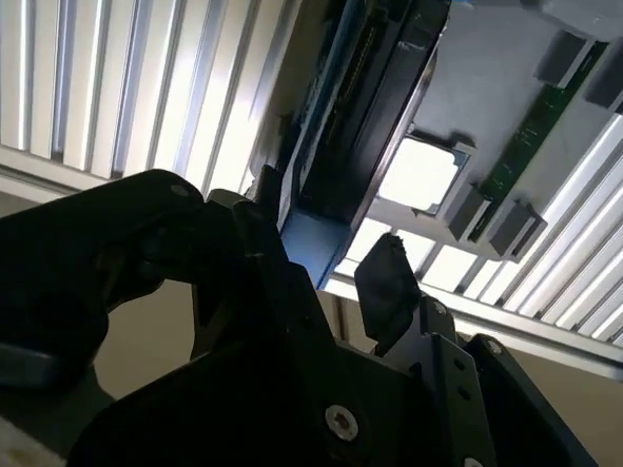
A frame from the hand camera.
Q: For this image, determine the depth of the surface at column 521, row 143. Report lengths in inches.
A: about 10.1 inches
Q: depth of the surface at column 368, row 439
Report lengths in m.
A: about 0.065 meters
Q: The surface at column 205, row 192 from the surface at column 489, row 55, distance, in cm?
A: about 20.2 centimeters
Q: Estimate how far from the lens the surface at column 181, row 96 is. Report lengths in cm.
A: about 26.2 centimeters
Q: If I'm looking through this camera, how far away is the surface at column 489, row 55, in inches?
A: about 9.5 inches
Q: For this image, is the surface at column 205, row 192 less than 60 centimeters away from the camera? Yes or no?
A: yes
